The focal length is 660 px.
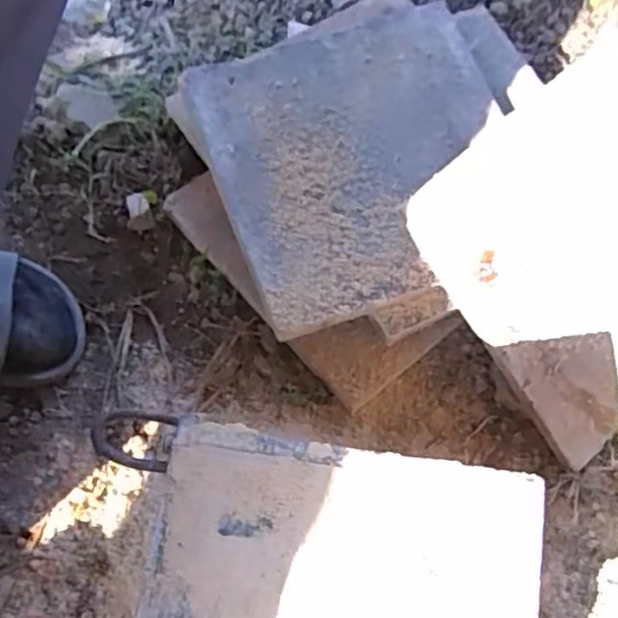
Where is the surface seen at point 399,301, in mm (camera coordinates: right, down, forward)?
(70, -3, 522)

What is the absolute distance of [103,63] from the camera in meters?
0.683

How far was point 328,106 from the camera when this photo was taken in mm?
584

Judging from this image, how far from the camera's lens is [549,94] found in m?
0.581

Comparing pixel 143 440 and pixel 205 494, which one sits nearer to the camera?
pixel 205 494

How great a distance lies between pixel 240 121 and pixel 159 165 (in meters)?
0.095

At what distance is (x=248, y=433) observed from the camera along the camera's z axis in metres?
0.400

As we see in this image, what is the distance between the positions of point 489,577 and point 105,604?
293 mm

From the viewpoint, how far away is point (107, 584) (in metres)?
0.478

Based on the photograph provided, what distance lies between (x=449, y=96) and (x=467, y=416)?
27.0 centimetres

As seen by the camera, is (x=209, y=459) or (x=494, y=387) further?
(x=494, y=387)

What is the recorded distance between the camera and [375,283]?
0.520 metres

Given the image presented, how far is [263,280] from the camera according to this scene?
1.677ft

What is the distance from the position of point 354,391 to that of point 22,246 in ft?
1.076

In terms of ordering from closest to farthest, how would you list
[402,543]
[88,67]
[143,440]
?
[402,543] < [143,440] < [88,67]

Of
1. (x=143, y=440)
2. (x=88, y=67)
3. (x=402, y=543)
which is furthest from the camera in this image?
(x=88, y=67)

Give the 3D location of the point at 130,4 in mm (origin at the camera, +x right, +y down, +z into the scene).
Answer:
(-182, -302, 734)

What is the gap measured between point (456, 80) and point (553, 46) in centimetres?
17.7

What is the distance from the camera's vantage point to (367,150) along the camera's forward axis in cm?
56.8

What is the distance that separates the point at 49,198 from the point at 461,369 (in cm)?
39.8

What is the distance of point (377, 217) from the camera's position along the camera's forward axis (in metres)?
0.543

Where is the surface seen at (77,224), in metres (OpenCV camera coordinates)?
(-0.211, -0.072, 0.622)

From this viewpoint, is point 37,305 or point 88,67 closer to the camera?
point 37,305
